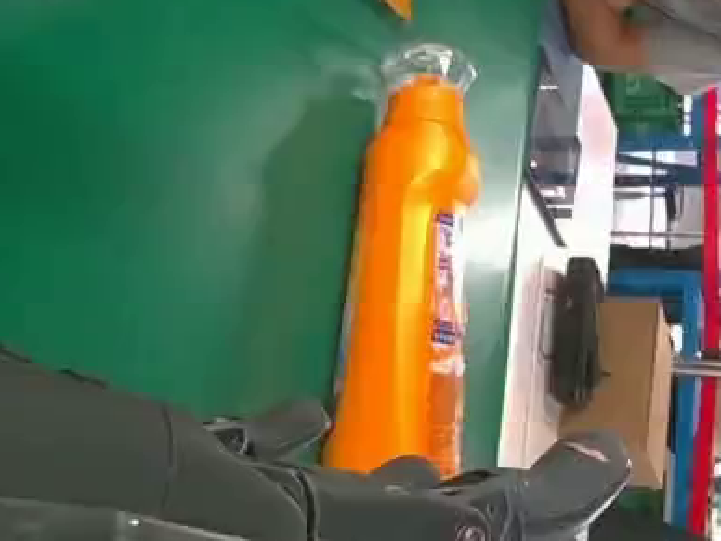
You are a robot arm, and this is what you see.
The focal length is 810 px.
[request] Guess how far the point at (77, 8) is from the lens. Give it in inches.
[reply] 11.8
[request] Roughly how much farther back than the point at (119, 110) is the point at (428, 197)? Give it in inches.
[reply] 5.7
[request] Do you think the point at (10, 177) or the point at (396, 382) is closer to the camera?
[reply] point at (10, 177)
